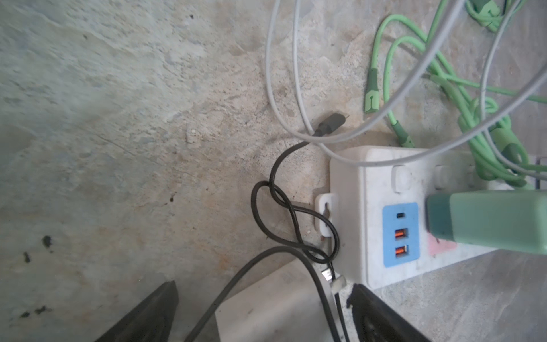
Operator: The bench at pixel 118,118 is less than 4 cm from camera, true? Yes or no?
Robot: No
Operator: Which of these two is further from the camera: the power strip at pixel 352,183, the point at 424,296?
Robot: The point at 424,296 is deeper.
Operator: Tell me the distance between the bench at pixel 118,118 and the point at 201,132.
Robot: My estimate is 3.7 cm.
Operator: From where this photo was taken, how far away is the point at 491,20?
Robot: Depth: 20.5 cm.
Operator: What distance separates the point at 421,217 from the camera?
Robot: It's 12.5 cm away.
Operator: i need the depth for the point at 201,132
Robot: Roughly 10.4 cm.
